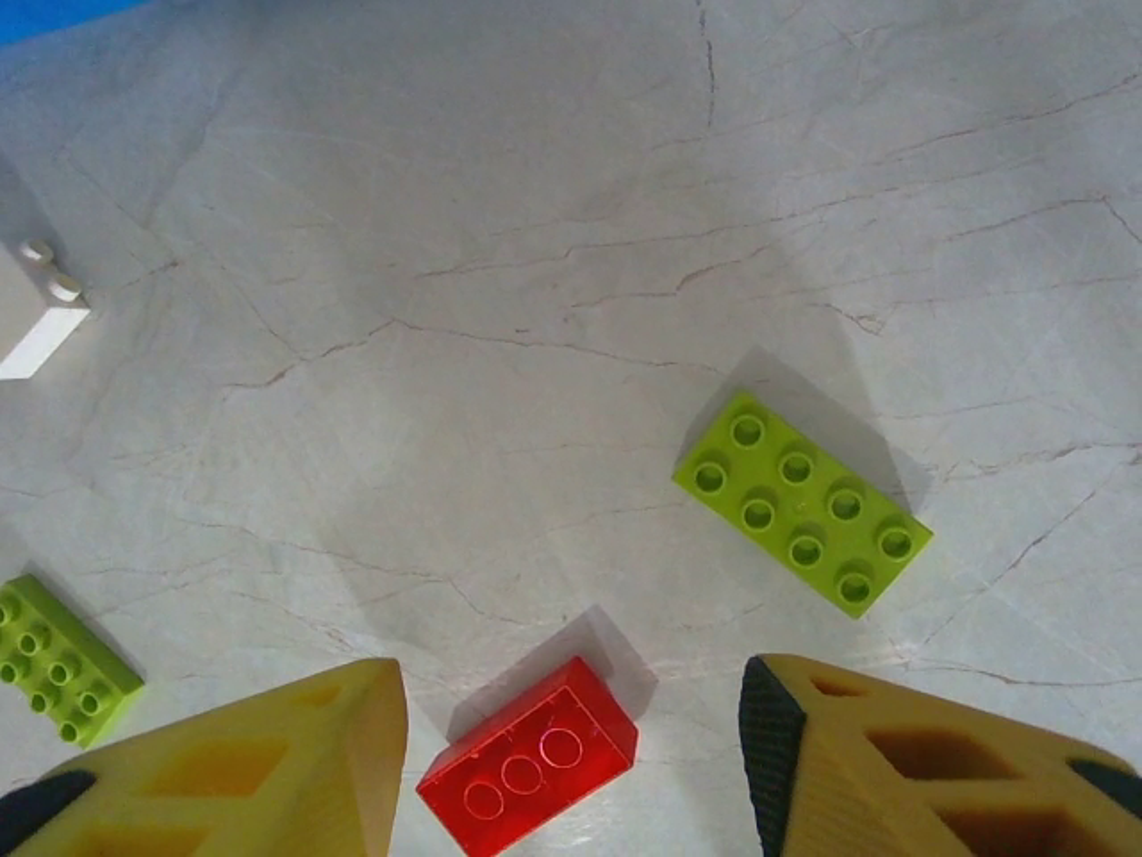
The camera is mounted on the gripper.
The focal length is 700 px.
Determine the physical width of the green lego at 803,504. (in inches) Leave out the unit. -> 1.2
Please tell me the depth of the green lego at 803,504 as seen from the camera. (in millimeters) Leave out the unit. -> 189
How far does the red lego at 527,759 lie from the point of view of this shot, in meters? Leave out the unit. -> 0.212
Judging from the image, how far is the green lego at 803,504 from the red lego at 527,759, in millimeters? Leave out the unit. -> 113
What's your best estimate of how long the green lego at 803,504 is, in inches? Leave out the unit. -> 2.5
